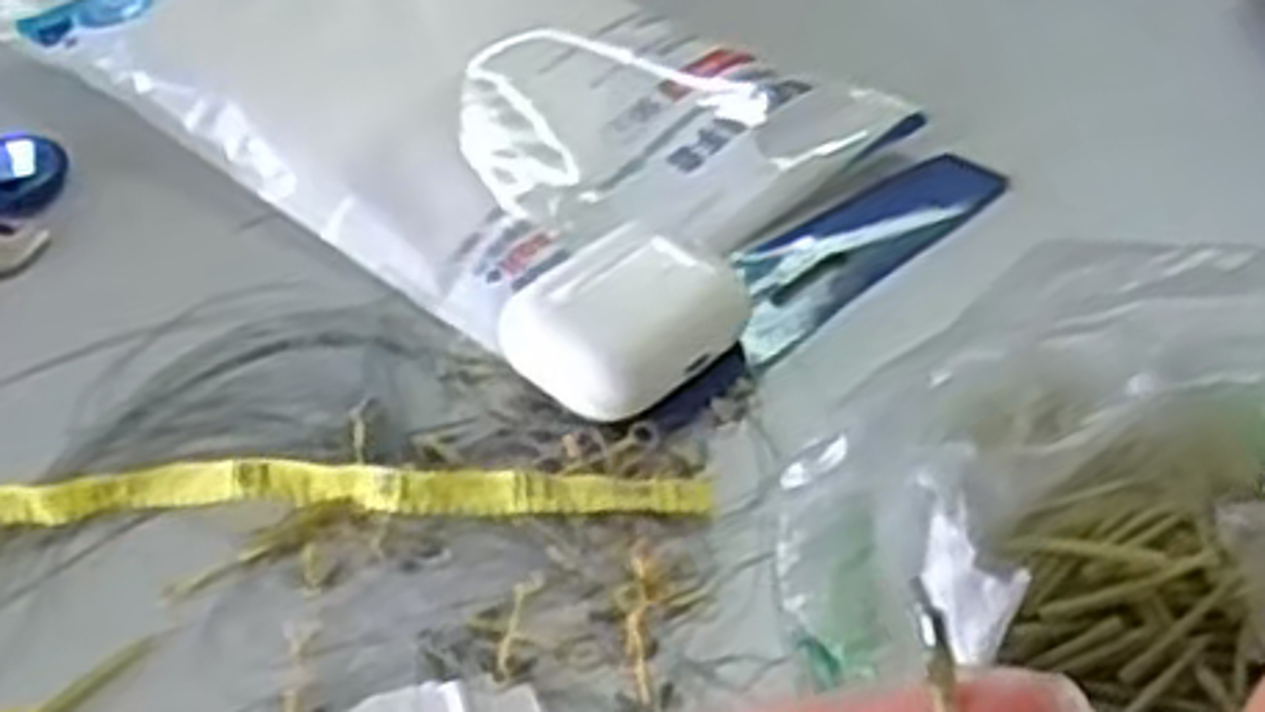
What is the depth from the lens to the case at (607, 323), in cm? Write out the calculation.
Edges: (534, 387), (714, 257)
True size parallel to the image plane ≈ 5.4 cm
Size in pixels = sqrt((714 - 534)^2 + (387 - 257)^2) = 222 px
Focal length ≈ 1750 px
Distance = focal length * true size / size in pixels = 1750 * 5.4 / 222 = 42.6 cm
